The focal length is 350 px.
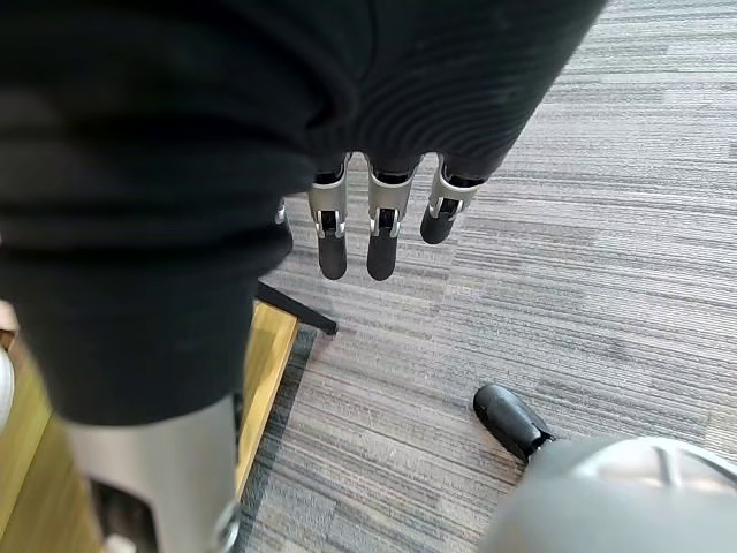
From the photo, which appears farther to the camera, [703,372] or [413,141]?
[703,372]

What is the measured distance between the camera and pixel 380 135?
67mm

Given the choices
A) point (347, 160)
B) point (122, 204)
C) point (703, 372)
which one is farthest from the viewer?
point (703, 372)

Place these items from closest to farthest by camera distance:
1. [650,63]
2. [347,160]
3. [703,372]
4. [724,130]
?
[347,160], [703,372], [724,130], [650,63]

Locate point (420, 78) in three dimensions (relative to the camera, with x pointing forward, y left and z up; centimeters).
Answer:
(5.5, -1.0, 3.3)

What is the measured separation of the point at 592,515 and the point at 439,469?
433mm

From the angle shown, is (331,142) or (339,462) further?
(339,462)

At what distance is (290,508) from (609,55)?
1017 millimetres

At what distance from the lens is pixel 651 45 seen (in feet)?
2.04

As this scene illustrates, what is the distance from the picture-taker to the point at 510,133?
0.08m

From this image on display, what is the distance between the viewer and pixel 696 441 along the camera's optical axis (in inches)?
17.71

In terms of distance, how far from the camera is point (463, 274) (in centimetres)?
62.8

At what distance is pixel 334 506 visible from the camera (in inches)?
23.49

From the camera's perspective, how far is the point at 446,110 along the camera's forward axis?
0.06 m

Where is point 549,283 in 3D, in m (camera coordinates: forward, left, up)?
(0.572, -0.312, 0.012)

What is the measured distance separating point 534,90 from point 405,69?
2.7cm

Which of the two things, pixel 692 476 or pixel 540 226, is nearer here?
pixel 692 476

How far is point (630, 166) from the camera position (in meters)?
0.58

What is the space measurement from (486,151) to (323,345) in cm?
63.2

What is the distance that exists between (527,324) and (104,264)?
608 mm

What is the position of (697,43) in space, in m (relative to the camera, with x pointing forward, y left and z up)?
(0.594, -0.597, 0.438)

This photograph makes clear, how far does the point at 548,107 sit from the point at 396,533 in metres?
0.80

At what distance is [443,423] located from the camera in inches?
22.45
